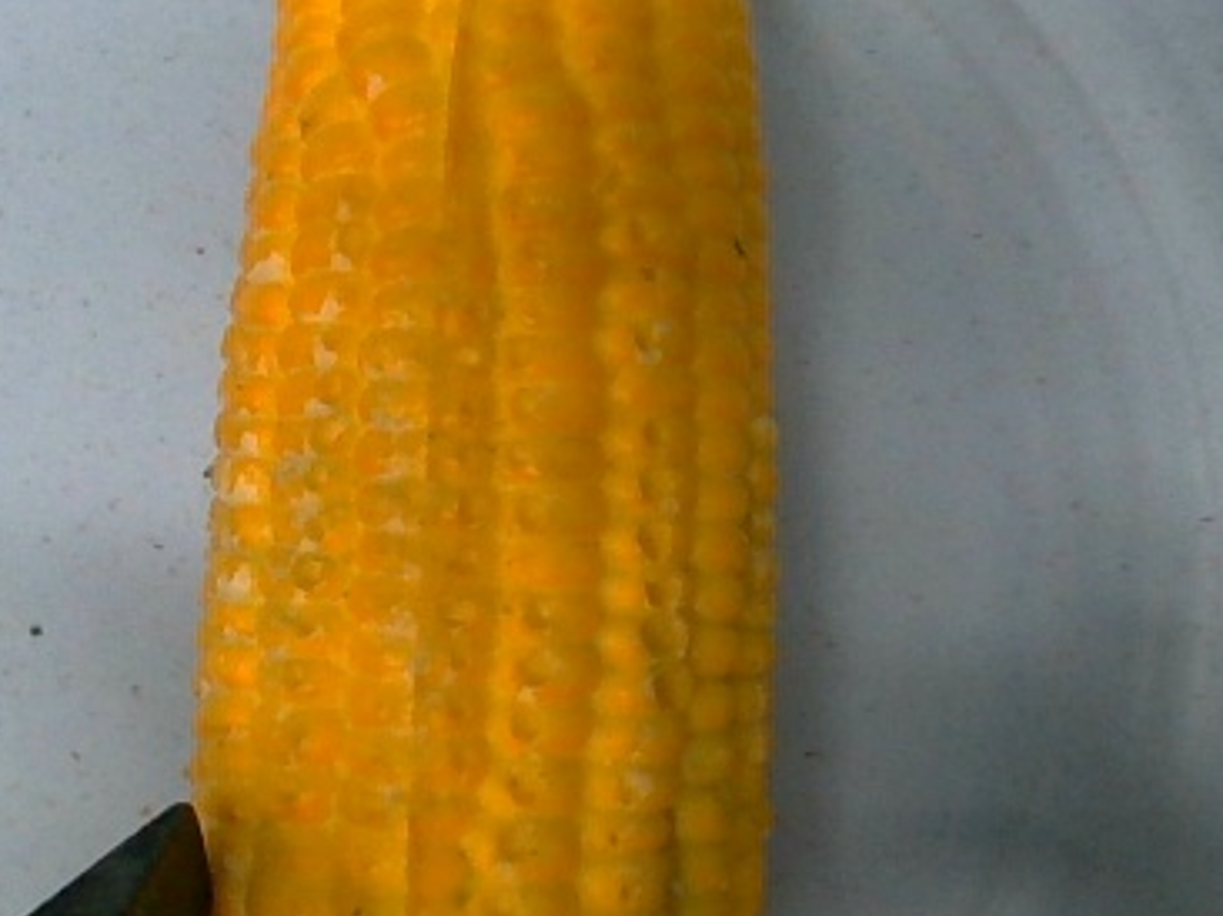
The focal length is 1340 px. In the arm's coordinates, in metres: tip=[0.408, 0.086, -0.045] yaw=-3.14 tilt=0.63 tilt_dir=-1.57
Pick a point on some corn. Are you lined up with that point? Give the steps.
Corn: at (506, 559)
Where the gripper would land if lowered vertically: (724, 839)
Gap right in the picture: about -0.016 m
Gap up in the picture: about 0.020 m
Picture right, in the arm's axes = (cos(yaw), sin(yaw)) = (cos(-3.14), sin(-3.14)) = (-1.000, -0.002)
Picture up, in the arm's axes = (-sin(yaw), cos(yaw)) = (0.002, -1.000)
Move = gap right * picture right + gap up * picture up = -0.016 * (-1.000, -0.002) + 0.020 * (0.002, -1.000) = (0.016, -0.020) m
New position = tip + move = (0.408, 0.086) + (0.016, -0.020) = (0.424, 0.066) m
Distance to move = sqrt(0.016^2 + (-0.020)^2) = 0.026 m
Lined up (within 0.02 m)? 0.026 >= 0.02, so no
